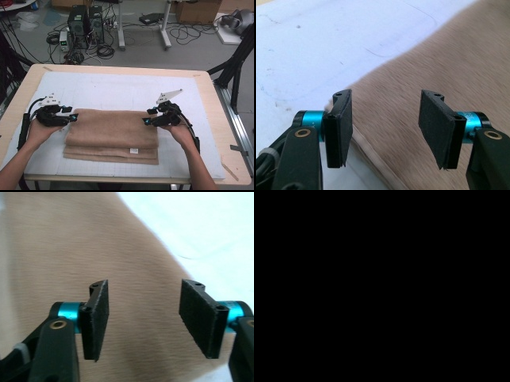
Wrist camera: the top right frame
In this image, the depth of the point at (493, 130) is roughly 73 mm.
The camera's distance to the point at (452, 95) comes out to 202 mm.
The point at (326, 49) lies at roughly 226 mm from the camera.
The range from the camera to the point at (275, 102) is 172 mm.
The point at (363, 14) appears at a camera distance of 285 mm.
